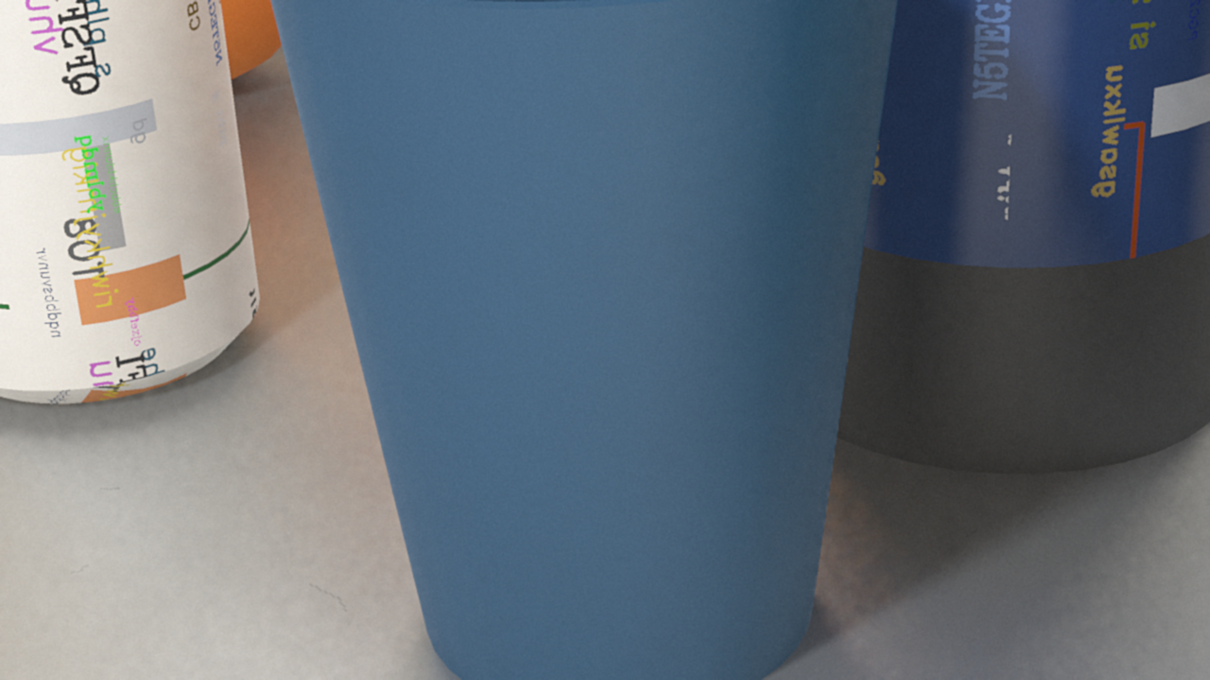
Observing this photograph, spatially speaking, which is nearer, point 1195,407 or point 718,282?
point 718,282

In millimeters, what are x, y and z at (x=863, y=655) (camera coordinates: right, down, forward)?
(40, 49, 316)

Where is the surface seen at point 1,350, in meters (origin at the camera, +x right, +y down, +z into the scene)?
(-0.116, 0.002, 0.396)

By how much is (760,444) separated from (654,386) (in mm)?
22

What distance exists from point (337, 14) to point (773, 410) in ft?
0.265

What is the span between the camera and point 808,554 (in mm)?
310

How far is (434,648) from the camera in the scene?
0.322 meters

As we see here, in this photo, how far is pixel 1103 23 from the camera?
0.328 meters

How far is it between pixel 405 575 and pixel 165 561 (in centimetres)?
4.2

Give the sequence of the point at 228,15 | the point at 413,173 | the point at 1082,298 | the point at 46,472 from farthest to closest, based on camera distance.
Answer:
the point at 228,15
the point at 46,472
the point at 1082,298
the point at 413,173

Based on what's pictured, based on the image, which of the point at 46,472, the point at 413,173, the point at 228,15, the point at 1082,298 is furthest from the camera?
the point at 228,15

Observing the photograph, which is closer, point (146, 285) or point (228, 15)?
point (146, 285)

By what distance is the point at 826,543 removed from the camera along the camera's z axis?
346 millimetres

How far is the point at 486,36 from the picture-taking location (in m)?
0.247

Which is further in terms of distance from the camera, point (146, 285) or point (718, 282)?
point (146, 285)

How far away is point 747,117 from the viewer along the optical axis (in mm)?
257

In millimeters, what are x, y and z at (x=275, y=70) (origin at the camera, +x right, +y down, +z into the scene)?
(-94, -77, 588)

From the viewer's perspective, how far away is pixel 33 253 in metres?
0.385

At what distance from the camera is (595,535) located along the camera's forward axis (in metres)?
0.286

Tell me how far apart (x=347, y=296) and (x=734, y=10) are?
3.04 inches

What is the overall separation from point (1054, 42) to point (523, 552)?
120 millimetres

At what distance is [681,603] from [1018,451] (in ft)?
0.306

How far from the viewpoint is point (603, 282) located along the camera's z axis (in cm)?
26.4
